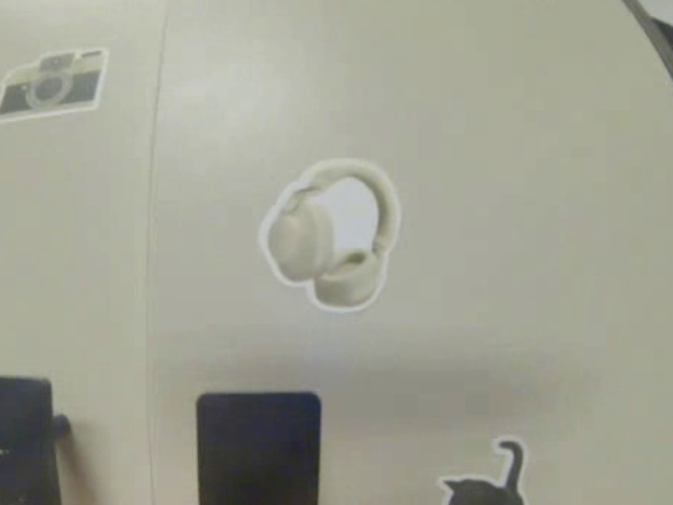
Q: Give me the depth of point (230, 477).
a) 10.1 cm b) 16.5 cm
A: a
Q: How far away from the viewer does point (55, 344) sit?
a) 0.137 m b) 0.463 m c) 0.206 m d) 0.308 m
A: a
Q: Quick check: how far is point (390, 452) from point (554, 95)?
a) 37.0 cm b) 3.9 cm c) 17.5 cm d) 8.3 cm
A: c
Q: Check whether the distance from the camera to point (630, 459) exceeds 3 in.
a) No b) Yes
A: b
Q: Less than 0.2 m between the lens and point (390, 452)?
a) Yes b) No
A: a
